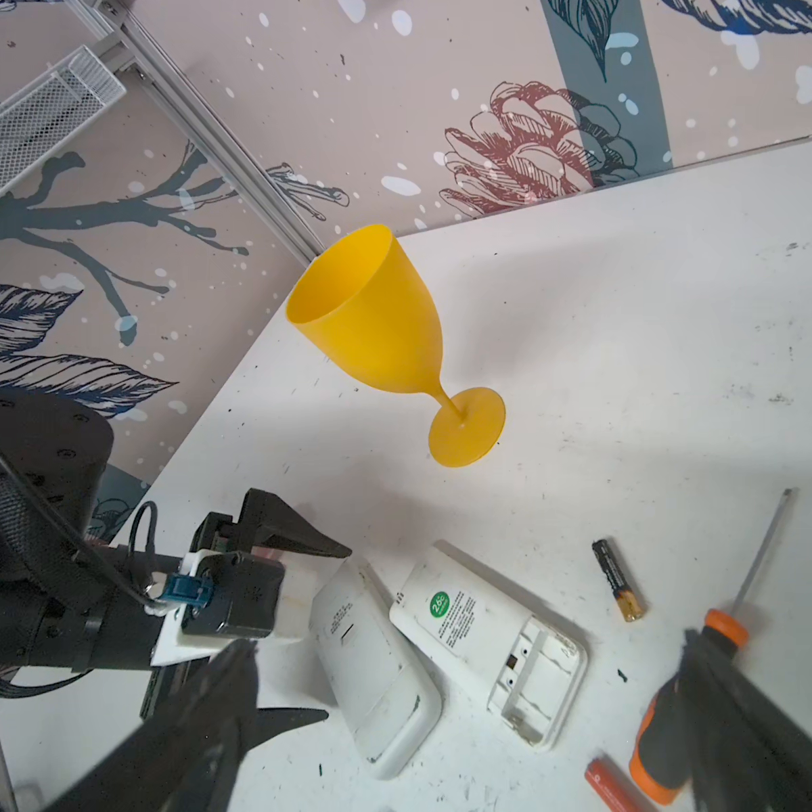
Which side, right or left, should the arm veer to avoid clipping the orange battery at (612,783)?
[a] left
[b] right

a

If you pan a magnifier downward starting at the photo's top edge, which of the orange battery at (612,783) or the remote control does it pass over first?
[a] the orange battery
[b] the remote control

b

Leave the rightmost of the two items and take the other. Which one gets taken, the yellow goblet or the black-and-gold battery at (618,580)?
[a] the black-and-gold battery
[b] the yellow goblet

b

If the black-and-gold battery at (618,580) slid sideways at a constant speed, which way, right or left, would get it out of the photo later?
[a] left
[b] right

a

Told to pick the object farther right in the photo, which should the robot choose: the yellow goblet or the orange battery at (612,783)?
[a] the yellow goblet
[b] the orange battery

b

If the picture loses rows of pixels from its bottom, does the orange battery at (612,783) outlast the remote control?
[a] no
[b] yes

a

